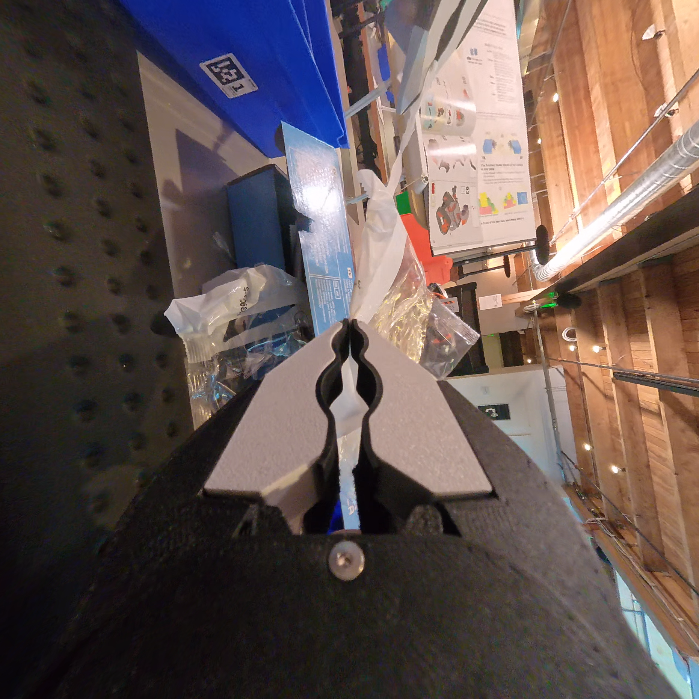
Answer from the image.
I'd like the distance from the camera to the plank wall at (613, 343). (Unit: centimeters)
479.9 cm
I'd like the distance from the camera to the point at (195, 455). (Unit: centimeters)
7.1 cm
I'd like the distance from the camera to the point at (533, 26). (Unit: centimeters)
501.7 cm
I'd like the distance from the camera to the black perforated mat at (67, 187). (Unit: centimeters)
14.9 cm
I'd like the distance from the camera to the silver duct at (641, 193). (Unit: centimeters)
276.9 cm
